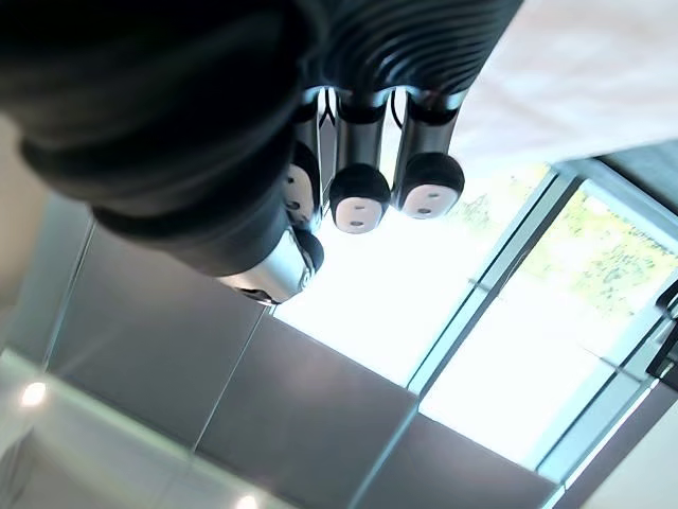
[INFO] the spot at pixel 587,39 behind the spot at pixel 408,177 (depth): 244 mm
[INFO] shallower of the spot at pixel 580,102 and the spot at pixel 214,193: The spot at pixel 214,193
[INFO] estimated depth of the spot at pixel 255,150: 61 mm
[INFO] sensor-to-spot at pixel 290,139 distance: 68 mm
